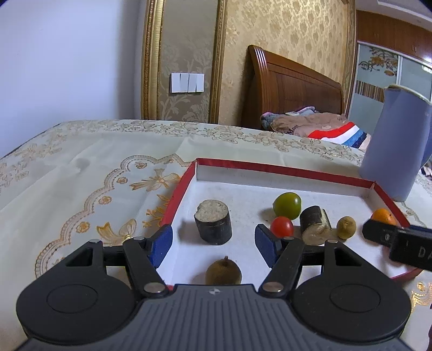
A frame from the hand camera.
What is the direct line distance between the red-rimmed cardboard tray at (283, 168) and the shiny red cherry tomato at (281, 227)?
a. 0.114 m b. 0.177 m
a
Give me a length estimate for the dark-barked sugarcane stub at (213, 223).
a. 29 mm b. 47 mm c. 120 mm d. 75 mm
b
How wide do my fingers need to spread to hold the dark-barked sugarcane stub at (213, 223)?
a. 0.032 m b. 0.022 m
a
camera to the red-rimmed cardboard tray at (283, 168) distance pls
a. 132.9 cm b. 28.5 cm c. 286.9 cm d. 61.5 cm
b
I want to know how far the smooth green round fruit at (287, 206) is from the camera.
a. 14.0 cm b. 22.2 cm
b
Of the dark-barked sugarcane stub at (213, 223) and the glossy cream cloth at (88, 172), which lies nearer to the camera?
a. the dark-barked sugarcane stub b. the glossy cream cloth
a
